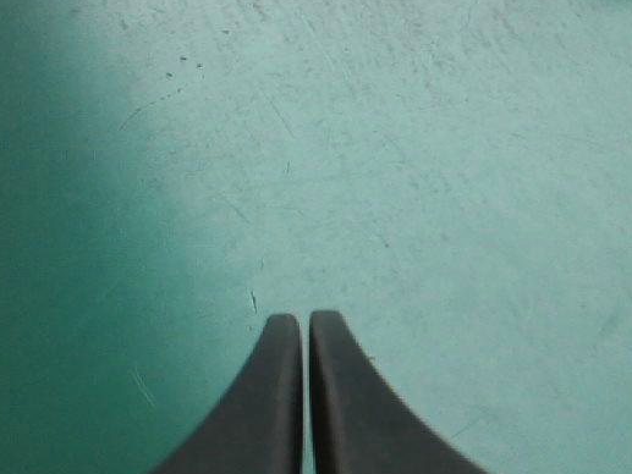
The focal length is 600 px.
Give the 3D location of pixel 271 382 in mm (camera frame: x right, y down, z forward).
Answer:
(-6, 21, 90)

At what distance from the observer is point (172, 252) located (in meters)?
0.267

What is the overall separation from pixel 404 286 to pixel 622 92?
15.8cm

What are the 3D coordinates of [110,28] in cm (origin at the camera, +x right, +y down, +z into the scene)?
(-11.7, -11.9, 33.6)

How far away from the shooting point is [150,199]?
280 mm

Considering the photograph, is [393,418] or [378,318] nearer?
[393,418]

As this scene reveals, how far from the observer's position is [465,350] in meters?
0.245

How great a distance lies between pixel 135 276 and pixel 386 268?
0.109 metres

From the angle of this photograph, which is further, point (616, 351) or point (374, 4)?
point (374, 4)

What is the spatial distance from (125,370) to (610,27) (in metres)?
0.302

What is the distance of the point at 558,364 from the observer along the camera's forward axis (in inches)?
9.53

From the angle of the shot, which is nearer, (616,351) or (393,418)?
(393,418)

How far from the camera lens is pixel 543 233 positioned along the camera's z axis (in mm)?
269

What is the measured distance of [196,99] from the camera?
12.17 inches

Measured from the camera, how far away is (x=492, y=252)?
0.871 feet

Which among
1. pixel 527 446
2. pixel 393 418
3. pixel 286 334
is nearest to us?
pixel 393 418

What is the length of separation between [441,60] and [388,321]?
0.151m

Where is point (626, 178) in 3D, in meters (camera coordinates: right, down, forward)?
(0.142, -0.027, 0.282)

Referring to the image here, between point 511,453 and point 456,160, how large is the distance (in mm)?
130

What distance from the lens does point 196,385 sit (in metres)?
0.239

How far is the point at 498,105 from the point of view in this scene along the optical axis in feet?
0.999

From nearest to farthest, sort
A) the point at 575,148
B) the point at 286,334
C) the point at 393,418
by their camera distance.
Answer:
1. the point at 393,418
2. the point at 286,334
3. the point at 575,148

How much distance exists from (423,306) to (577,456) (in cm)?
7.5
